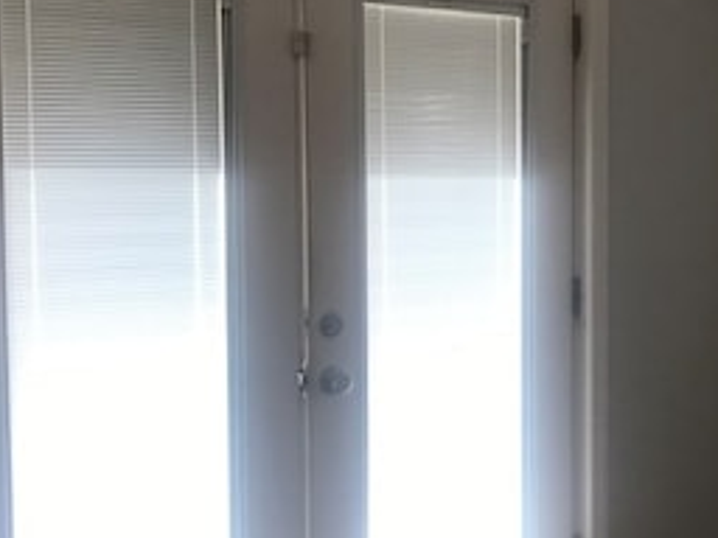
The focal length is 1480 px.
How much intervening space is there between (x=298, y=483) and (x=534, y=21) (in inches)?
54.7

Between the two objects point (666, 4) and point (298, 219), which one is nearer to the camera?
point (298, 219)

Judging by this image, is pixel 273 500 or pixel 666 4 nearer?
pixel 273 500

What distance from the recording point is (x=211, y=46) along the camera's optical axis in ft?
11.3

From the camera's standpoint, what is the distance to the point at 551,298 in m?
4.09

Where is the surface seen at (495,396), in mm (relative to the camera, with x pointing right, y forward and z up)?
(370, 4007, -348)

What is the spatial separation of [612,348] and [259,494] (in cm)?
118

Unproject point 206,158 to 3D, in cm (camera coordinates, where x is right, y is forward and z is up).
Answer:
(-34, 346, 25)

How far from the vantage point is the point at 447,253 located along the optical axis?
387 cm

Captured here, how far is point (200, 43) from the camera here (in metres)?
3.44

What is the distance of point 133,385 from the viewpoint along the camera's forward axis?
134 inches

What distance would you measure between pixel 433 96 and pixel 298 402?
0.85m

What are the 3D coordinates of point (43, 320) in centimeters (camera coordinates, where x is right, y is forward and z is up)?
(-67, 328, -11)

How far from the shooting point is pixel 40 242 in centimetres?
326

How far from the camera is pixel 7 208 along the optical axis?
3.22 metres

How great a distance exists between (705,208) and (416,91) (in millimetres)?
1129

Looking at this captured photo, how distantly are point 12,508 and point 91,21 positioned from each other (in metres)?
1.06

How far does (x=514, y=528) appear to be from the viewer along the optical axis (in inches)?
160

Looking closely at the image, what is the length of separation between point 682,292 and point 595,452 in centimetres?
58

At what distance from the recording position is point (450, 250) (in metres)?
3.88

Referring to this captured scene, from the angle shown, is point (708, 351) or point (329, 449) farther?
point (708, 351)
